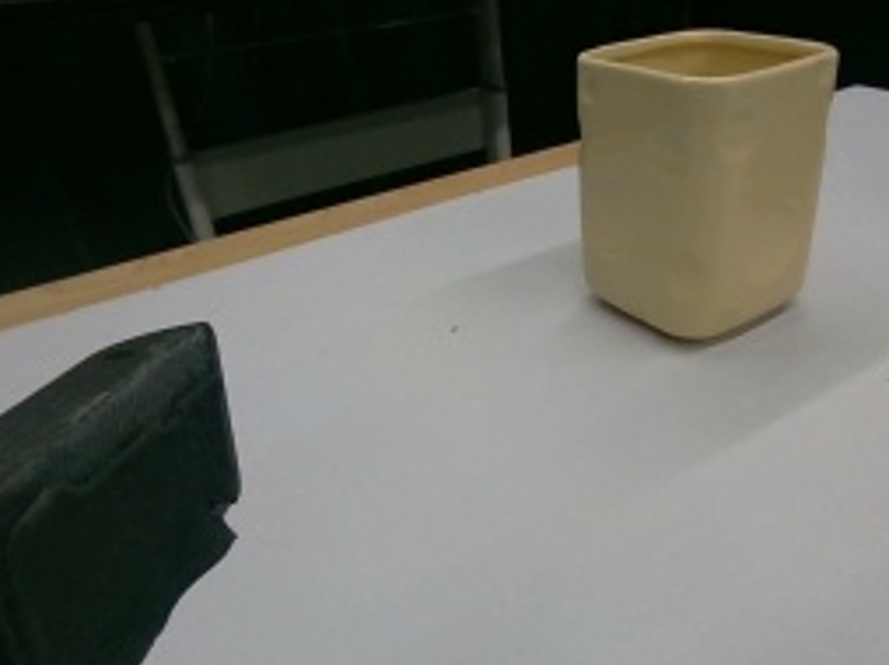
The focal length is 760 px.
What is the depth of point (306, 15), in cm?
160.1
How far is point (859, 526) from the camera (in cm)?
23.4
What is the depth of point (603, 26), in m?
1.963
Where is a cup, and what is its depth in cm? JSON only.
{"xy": [705, 103], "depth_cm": 26.4}
